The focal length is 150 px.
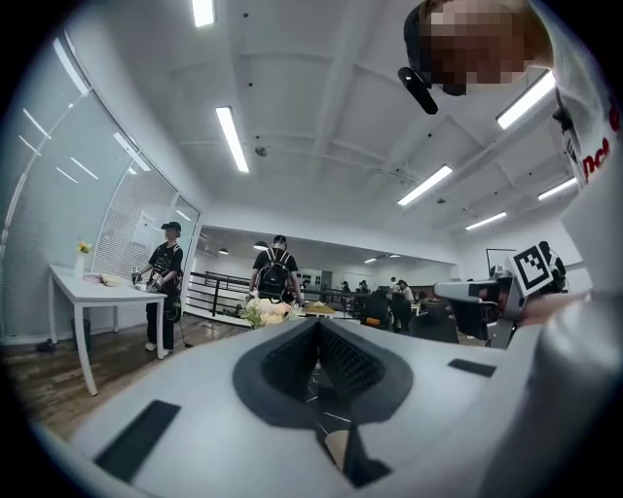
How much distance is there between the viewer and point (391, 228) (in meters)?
3.803

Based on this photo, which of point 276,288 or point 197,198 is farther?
point 197,198

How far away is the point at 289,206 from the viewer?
134.85 inches

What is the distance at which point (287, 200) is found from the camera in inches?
135.95

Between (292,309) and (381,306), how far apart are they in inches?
121.11

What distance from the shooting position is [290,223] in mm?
3333

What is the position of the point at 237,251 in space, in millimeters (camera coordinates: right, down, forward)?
(-2702, 139, 4808)

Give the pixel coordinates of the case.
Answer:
(337,447)

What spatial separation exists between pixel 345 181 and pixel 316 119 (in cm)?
170.7

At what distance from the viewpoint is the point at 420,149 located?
213.0 cm

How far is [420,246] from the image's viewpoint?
383.4 cm

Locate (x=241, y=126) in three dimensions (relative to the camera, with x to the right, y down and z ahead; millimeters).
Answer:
(-1286, -2155, 2025)

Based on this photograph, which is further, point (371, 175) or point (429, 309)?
point (371, 175)

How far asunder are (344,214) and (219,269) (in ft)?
14.810

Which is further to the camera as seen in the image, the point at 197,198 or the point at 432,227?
the point at 432,227

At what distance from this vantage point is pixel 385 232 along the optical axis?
373.4 centimetres

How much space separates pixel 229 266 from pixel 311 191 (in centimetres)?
375.3

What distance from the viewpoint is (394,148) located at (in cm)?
234.1
